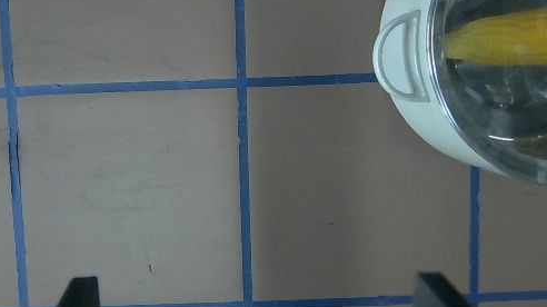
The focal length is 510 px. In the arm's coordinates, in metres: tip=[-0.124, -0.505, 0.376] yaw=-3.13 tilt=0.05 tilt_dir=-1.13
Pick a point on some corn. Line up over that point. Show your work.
Corn: at (524, 38)
Going straight down, the gripper lands at: (231, 134)
Error right in the picture ≈ 0.247 m
Error up in the picture ≈ 0.091 m
Picture right, in the arm's axes = (cos(yaw), sin(yaw)) = (cos(-3.13), sin(-3.13)) = (-1.000, -0.012)
Picture up, in the arm's axes = (-sin(yaw), cos(yaw)) = (0.012, -1.000)
Move = error right * picture right + error up * picture up = 0.247 * (-1.000, -0.012) + 0.091 * (0.012, -1.000) = (-0.246, -0.094) m
Target = tip + move = (-0.124, -0.505) + (-0.246, -0.094) = (-0.370, -0.599) m
Distance to move = sqrt((-0.246)^2 + (-0.094)^2) = 0.263 m
Lined up to begin with (within 0.02 m)? 0.263 >= 0.02, so no
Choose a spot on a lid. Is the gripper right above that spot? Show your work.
Lid: at (496, 19)
Going straight down, the gripper lands at: (231, 134)
Error right in the picture ≈ 0.228 m
Error up in the picture ≈ 0.108 m
Picture right, in the arm's axes = (cos(yaw), sin(yaw)) = (cos(-3.13), sin(-3.13)) = (-1.000, -0.012)
Picture up, in the arm's axes = (-sin(yaw), cos(yaw)) = (0.012, -1.000)
Move = error right * picture right + error up * picture up = 0.228 * (-1.000, -0.012) + 0.108 * (0.012, -1.000) = (-0.227, -0.111) m
Target = tip + move = (-0.124, -0.505) + (-0.227, -0.111) = (-0.351, -0.616) m
Distance to move = sqrt((-0.227)^2 + (-0.111)^2) = 0.253 m
Lined up (within 0.02 m)? 0.253 >= 0.02, so no
